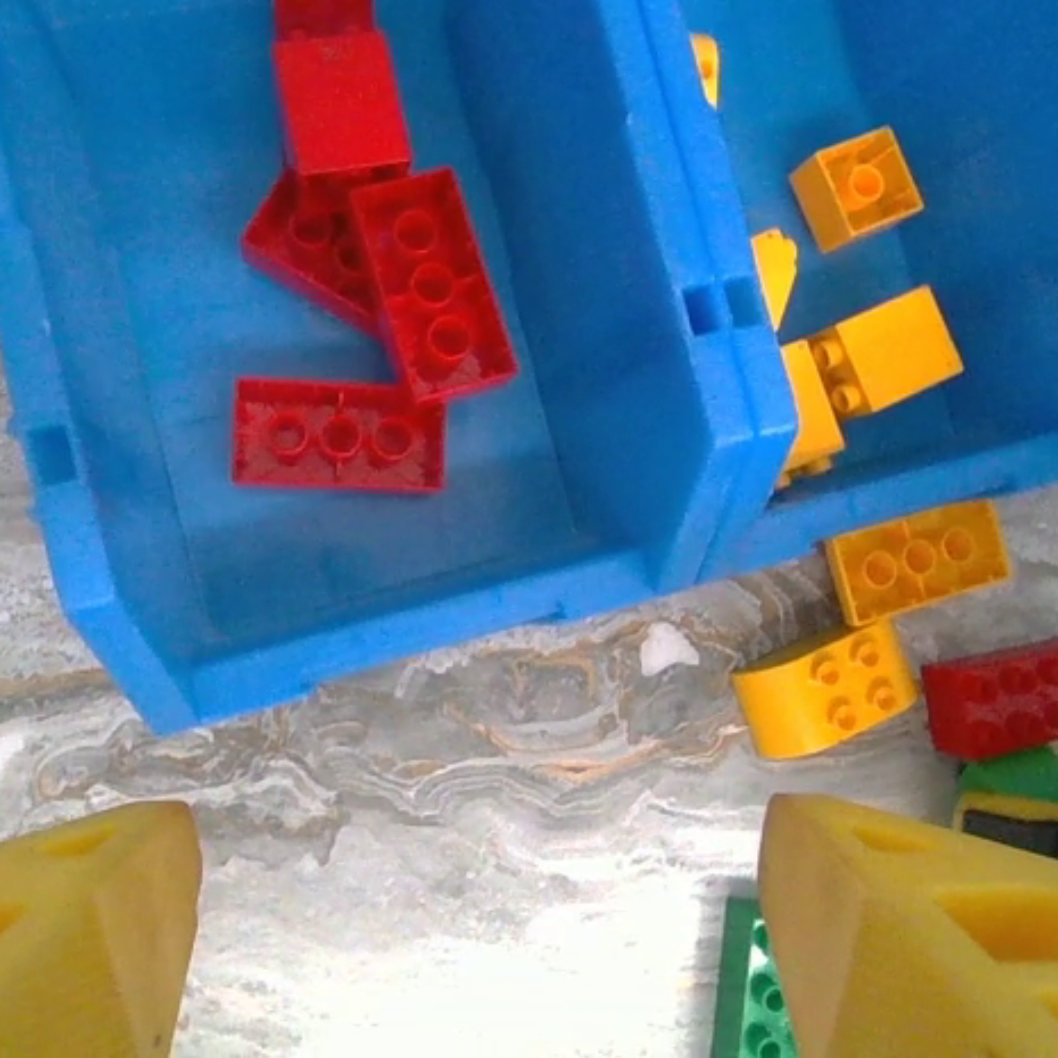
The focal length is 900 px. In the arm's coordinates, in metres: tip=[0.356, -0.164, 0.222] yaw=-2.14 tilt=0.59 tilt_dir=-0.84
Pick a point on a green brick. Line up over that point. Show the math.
Green brick: pixel (1031, 774)
Going straight down, the gripper lands at: (365, 693)
Offset right in the picture ≈ 0.232 m
Offset up in the picture ≈ -0.030 m
Picture right, in the arm's axes = (cos(yaw), sin(yaw)) = (cos(-2.14), sin(-2.14)) = (-0.539, -0.842)
Picture up, in the arm's axes = (-sin(yaw), cos(yaw)) = (0.842, -0.539)
Move = offset right × picture right + offset up × picture up = 0.232 × (-0.539, -0.842) + (-0.030) × (0.842, -0.539) = (-0.150, -0.179) m
New position = tip + move = (0.356, -0.164) + (-0.150, -0.179) = (0.206, -0.343) m
Length of the move = √((-0.150)² + (-0.179)²) = 0.234 m
Lined up already (within 0.02 m)? 0.234 ≥ 0.02, so no
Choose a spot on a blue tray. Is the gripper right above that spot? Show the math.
Blue tray: pixel (105, 92)
Going straight down, the gripper lands at: (365, 693)
Offset right in the picture ≈ -0.088 m
Offset up in the picture ≈ 0.194 m
Picture right, in the arm's axes = (cos(yaw), sin(yaw)) = (cos(-2.14), sin(-2.14)) = (-0.539, -0.842)
Picture up, in the arm's axes = (-sin(yaw), cos(yaw)) = (0.842, -0.539)
Move = offset right × picture right + offset up × picture up = -0.088 × (-0.539, -0.842) + 0.194 × (0.842, -0.539) = (0.211, -0.030) m
New position = tip + move = (0.356, -0.164) + (0.211, -0.030) = (0.567, -0.194) m
Length of the move = √(0.211² + (-0.030)²) = 0.213 m
Lined up (within 0.02 m)? 0.213 ≥ 0.02, so no
